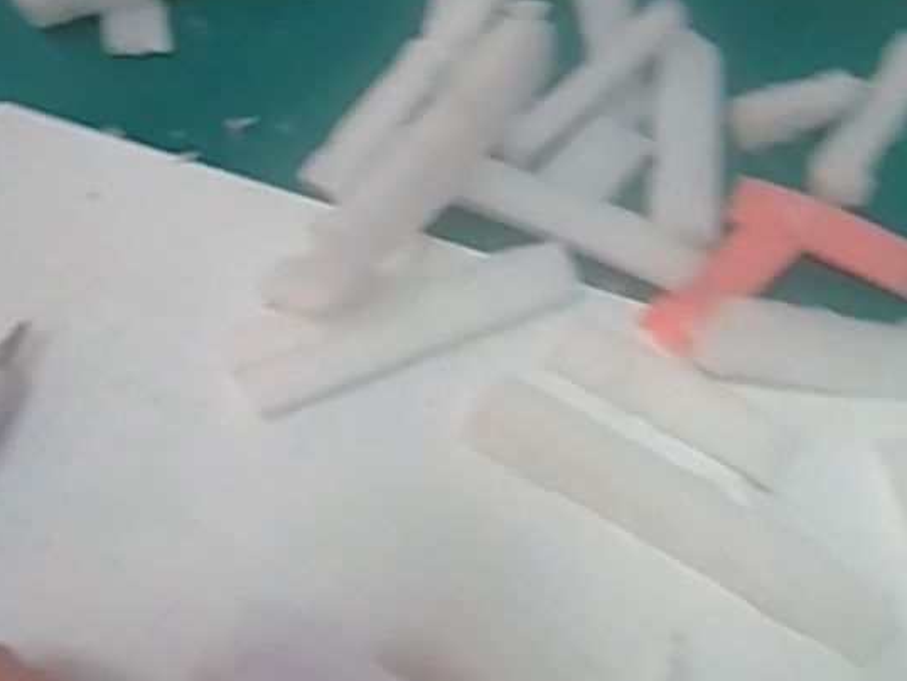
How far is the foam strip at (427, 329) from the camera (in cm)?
47.0
